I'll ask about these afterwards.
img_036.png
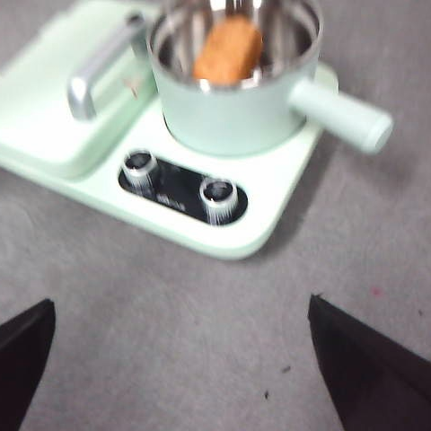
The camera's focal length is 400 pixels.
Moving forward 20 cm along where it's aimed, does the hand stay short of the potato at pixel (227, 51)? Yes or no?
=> Yes
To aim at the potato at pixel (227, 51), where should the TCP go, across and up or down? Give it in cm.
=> Right: 4.1 cm, up: 7.6 cm
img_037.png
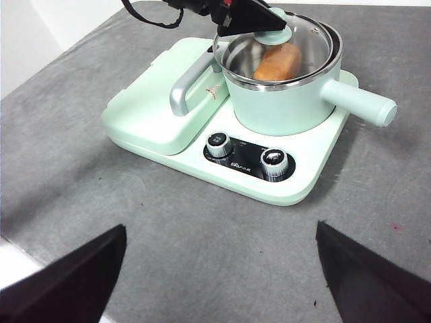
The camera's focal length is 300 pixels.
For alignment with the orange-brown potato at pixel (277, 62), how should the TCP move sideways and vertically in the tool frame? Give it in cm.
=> Right: 7.4 cm, up: 4.8 cm
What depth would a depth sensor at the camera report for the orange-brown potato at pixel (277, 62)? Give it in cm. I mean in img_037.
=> 39.8 cm
